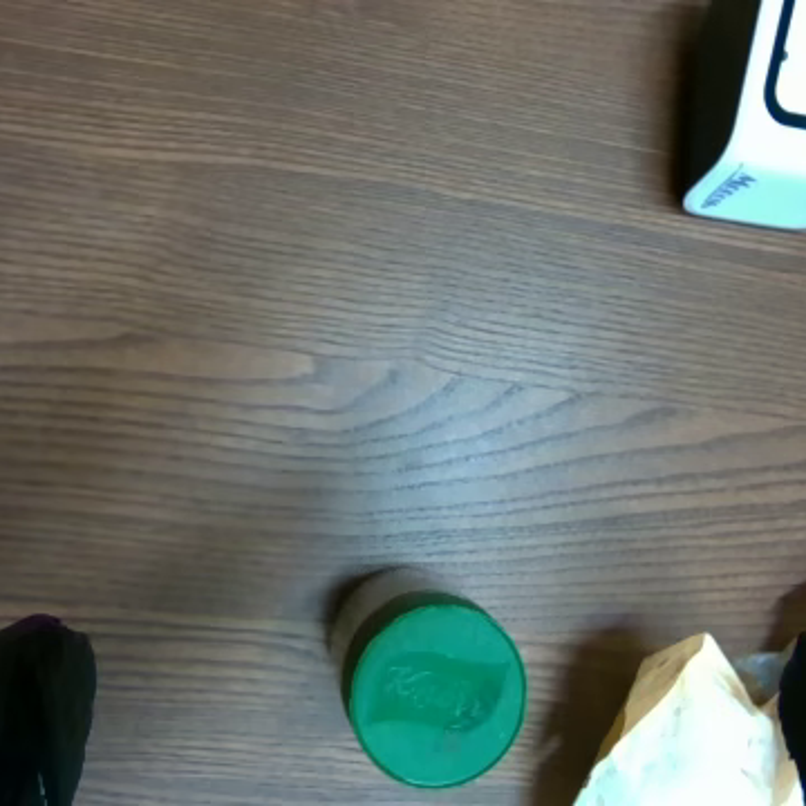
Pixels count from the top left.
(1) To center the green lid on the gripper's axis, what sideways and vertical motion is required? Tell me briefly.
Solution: About 0.4 centimetres right and 12.7 centimetres down.
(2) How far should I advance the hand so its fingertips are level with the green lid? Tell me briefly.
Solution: About 12.0 centimetres.
